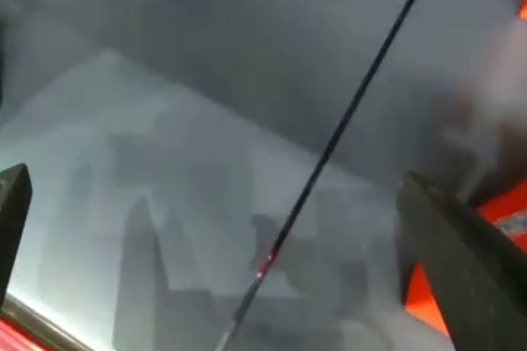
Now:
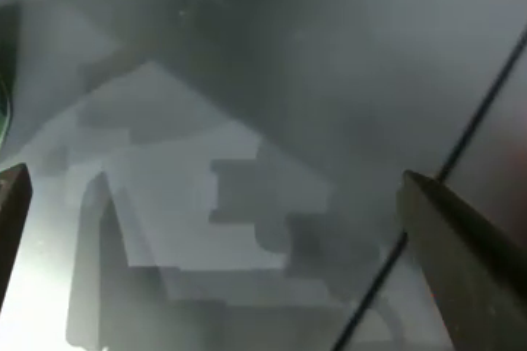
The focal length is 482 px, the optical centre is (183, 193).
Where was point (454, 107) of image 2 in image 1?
[357, 58]
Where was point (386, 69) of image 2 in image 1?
[297, 35]
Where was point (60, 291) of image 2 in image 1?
[44, 222]
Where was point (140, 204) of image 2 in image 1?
[105, 152]
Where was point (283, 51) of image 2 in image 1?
[213, 31]
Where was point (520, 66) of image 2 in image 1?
[410, 22]
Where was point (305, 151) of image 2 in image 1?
[235, 102]
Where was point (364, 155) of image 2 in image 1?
[284, 101]
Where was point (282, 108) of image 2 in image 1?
[214, 72]
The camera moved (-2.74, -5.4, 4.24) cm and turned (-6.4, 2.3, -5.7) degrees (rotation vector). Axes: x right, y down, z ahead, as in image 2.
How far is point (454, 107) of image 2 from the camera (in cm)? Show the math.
Same point in image 1: (357, 58)
Lens distortion: small
With the camera's turn undone = (357, 58) rotated by (6.4, -2.3, 5.7) degrees = (357, 18)
Parallax in x = 357 − 454 = -97 px
Pixels from centre = 357 − 183 = 174 px
Depth = (focal length × move right − pixels from centre × move ahead) / parallax = (482 × (-2.74) − 174 × 4.24) / (-97) = (-1320.68 − 737.76) / (-97) = -2058.44 / (-97) = 21.2 cm
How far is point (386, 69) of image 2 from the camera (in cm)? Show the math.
Same point in image 1: (297, 35)
Lens distortion: small
With the camera's turn undone = (297, 35) rotated by (6.4, -2.3, 5.7) degrees = (299, -13)
Parallax in x = 299 − 386 = -87 px
Pixels from centre = 299 − 183 = 116 px
Depth = (focal length × move right − pixels from centre × move ahead) / parallax = (482 × (-2.74) − 116 × 4.24) / (-87) = (-1320.68 − 491.84) / (-87) = -1812.52 / (-87) = 20.8 cm
